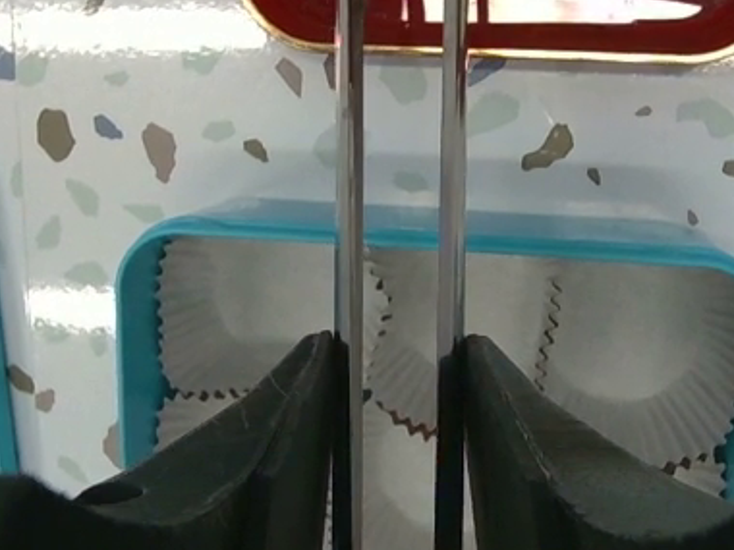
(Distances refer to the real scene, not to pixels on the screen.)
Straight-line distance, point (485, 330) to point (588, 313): 4 cm.
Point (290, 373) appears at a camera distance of 12 cm.
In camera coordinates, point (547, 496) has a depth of 7 cm.
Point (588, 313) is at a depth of 25 cm.
